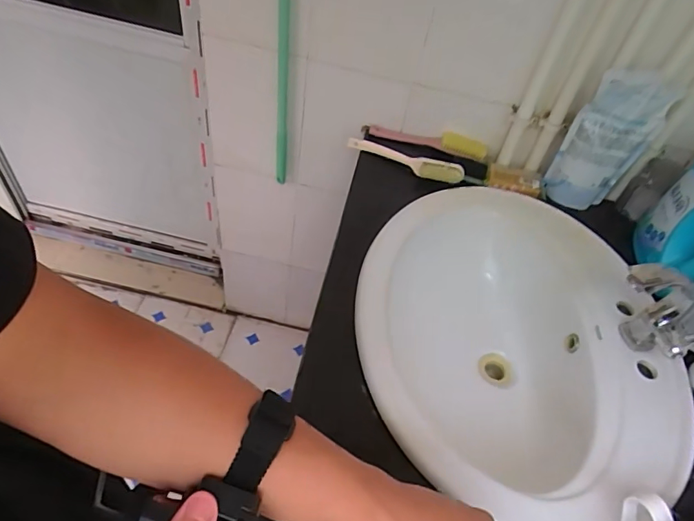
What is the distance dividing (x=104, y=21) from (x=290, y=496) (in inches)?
44.33

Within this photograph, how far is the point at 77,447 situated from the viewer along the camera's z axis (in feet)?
0.87

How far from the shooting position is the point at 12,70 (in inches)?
46.74

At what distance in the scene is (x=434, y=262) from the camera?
0.73 metres

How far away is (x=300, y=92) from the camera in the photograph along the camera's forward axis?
3.166 feet

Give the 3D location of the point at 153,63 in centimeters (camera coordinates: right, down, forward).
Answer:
(-44.0, -45.1, 107.4)

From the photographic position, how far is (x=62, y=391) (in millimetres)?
255

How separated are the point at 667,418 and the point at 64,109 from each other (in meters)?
1.45

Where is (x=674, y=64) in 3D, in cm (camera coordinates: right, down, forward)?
(48.9, -29.3, 69.0)

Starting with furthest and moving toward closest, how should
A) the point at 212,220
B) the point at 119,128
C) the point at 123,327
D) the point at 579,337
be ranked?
the point at 212,220 > the point at 119,128 > the point at 579,337 > the point at 123,327

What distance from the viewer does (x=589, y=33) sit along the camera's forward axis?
2.237ft

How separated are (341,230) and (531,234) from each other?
313 mm

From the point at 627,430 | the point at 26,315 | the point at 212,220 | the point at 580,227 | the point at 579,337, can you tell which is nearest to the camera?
the point at 26,315

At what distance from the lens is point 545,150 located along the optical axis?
2.705ft

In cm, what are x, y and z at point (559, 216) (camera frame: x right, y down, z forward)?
(35.5, -7.3, 77.5)

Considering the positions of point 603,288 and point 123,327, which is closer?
point 123,327

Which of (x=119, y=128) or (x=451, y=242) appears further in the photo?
(x=119, y=128)

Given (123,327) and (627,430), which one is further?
(627,430)

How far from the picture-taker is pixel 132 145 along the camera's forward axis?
1.30 metres

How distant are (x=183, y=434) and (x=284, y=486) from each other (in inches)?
2.50

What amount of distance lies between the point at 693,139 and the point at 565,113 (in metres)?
0.22

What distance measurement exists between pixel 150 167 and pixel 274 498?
1252 millimetres

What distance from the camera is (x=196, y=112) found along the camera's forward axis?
1.14 meters
